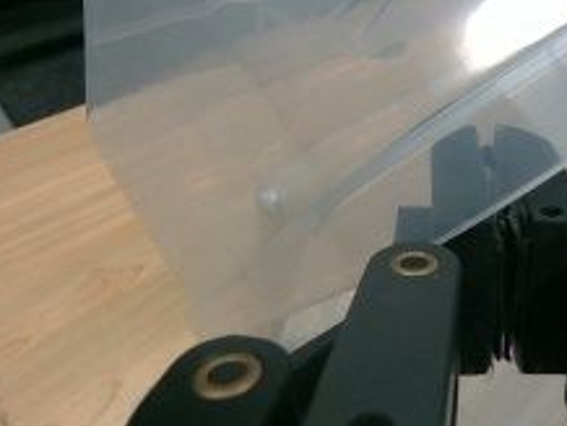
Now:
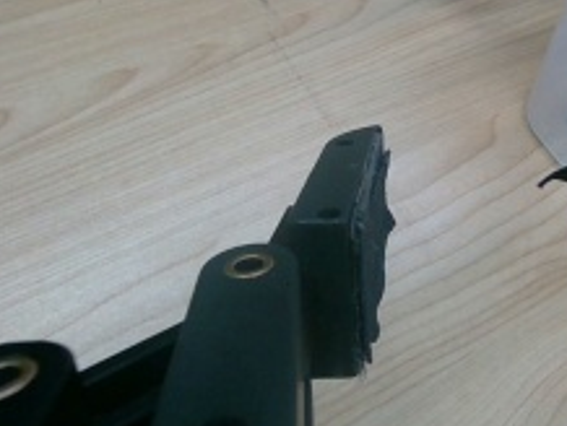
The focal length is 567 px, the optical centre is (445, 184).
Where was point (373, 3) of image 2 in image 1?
[127, 387]
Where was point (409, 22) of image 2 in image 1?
hidden
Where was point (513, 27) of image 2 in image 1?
hidden
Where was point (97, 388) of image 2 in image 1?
on the gripper
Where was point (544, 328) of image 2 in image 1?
out of view
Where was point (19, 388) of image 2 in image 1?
on the gripper
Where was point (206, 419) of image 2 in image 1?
on the gripper
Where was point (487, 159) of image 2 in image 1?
out of view
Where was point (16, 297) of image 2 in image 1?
out of view
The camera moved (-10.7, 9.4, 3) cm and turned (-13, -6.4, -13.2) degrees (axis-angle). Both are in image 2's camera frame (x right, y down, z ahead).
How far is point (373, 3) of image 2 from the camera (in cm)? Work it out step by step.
Match in image 1: (127, 387)
Lens distortion: small
With the camera's turn undone = (127, 387) rotated by (13, 6.4, 13.2) degrees = (196, 182)
Disparity in y = 182 - 3 = 179 px
Pixels from centre = 182 - 184 = -2 px
Depth = (focal length × move down - pixels from centre × move ahead) / disparity = (567 × 9.4 - (-2) × 3) / 179 = (5329.8 - (-6)) / 179 = 5335.8 / 179 = 29.8 cm
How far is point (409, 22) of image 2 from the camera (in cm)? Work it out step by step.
Match in image 1: hidden, so can't triangulate
Depth by eye ≈ 29.1 cm
